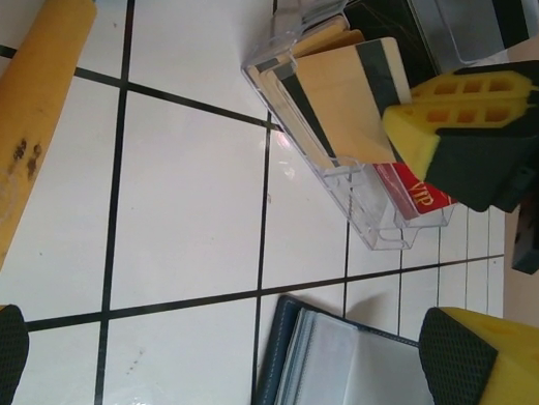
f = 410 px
Which direction should the tan credit card at pixel (343,96) be nudged, right or left, to bring it sideways toward the yellow wooden handle at pixel (2,143) in the picture?
=> left
To start with the leftmost of the two items in the image, which should the arm pick up, the yellow wooden handle at pixel (2,143) or the red credit card at pixel (418,195)?
=> the yellow wooden handle
